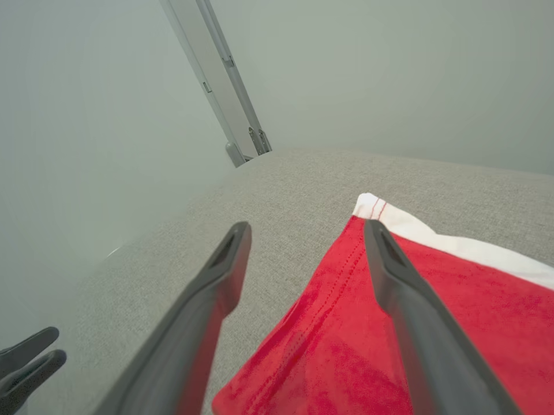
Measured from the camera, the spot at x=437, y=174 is 312 millimetres away.
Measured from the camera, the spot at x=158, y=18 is 835 millimetres away.
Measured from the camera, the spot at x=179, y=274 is 325 millimetres away.
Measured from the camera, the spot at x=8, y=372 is 192 millimetres away.
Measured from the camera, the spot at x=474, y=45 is 452 millimetres away.
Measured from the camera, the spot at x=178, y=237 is 400 millimetres away.
